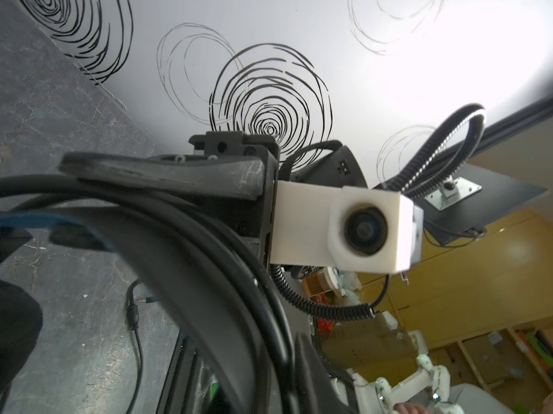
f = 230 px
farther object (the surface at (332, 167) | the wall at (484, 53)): The wall at (484, 53)
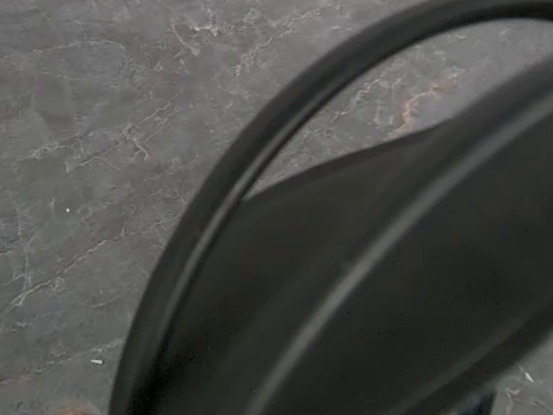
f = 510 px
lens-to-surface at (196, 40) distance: 0.341m
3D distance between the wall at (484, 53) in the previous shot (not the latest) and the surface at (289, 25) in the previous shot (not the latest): 0.447m
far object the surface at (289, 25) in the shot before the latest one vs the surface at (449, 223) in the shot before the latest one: The surface at (449, 223) in the shot before the latest one
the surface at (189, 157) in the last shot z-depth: 0.306m
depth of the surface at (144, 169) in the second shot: 0.286m
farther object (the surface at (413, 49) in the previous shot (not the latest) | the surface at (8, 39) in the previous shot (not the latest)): The surface at (413, 49) in the previous shot (not the latest)
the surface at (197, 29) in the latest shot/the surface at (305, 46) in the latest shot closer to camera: The surface at (197, 29) in the latest shot
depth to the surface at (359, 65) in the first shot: 0.534m
